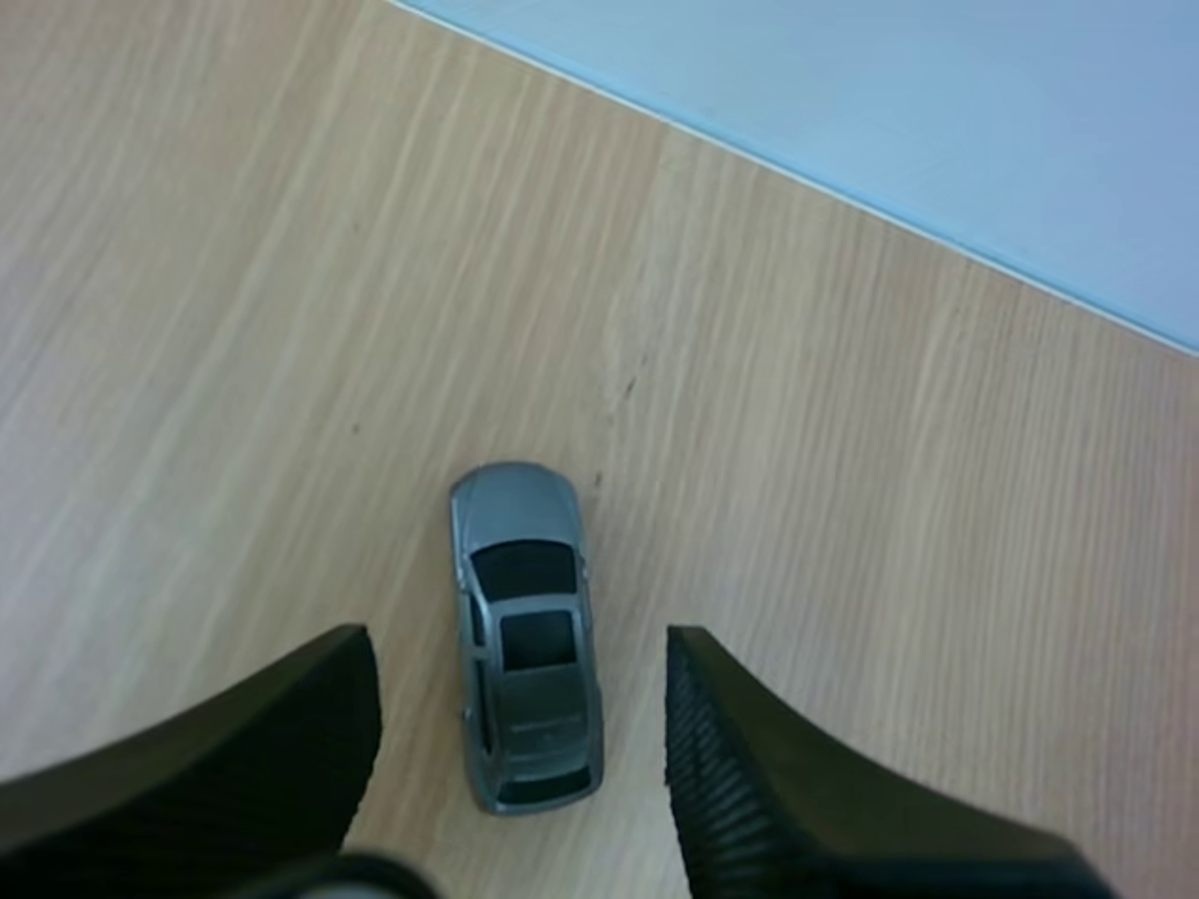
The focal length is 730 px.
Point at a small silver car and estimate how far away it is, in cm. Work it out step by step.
Location: (527, 647)
Edges: (517, 464), (538, 809)
Size in the image = sqrt((538 - 517)^2 + (809 - 464)^2) = 346 px
True size ≈ 6.7 cm
Depth = focal length * true size / size in the image = 730 * 6.7 / 346 = 14.1 cm
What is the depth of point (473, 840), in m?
0.142
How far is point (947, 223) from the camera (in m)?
0.190
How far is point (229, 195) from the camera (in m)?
0.156
